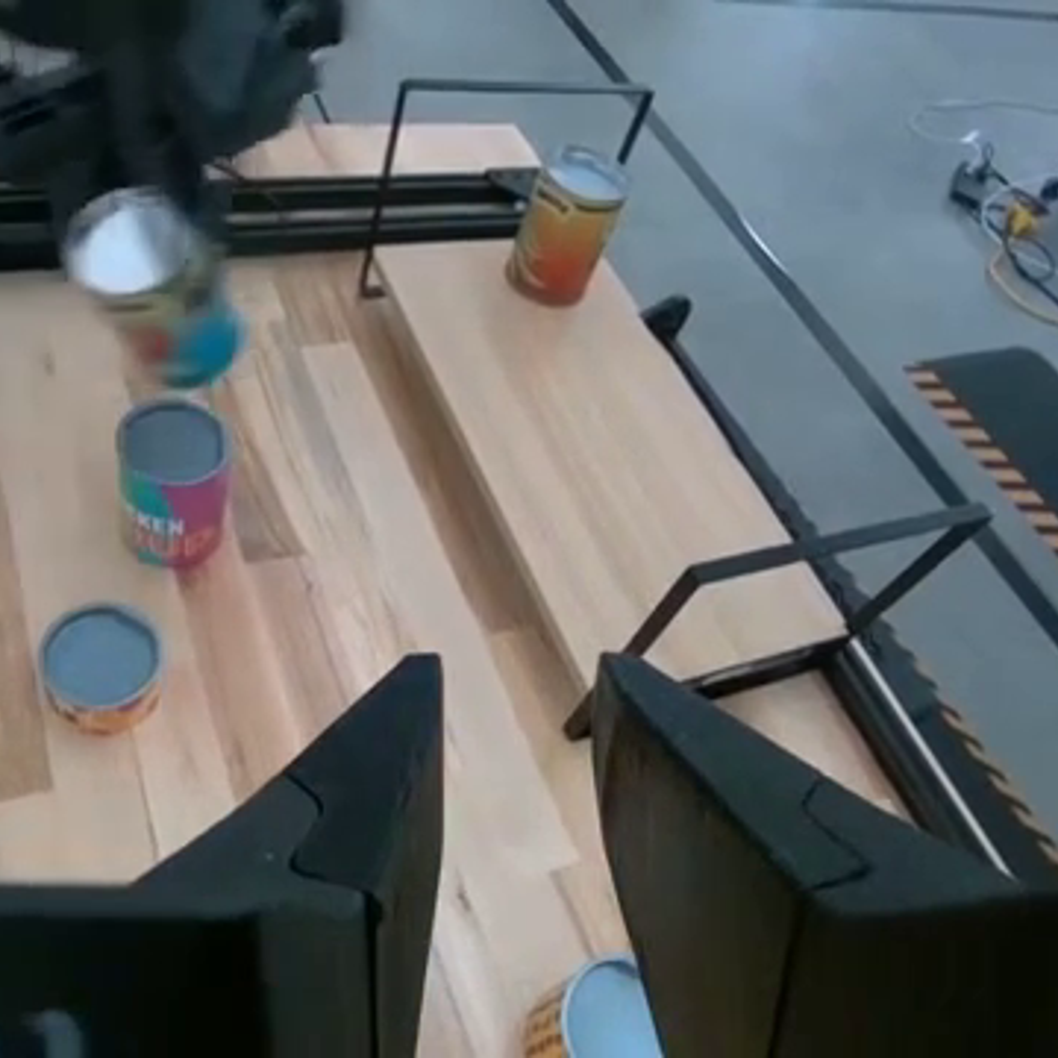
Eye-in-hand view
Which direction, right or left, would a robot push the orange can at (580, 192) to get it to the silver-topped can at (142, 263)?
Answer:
Left
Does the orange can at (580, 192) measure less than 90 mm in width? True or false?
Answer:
True
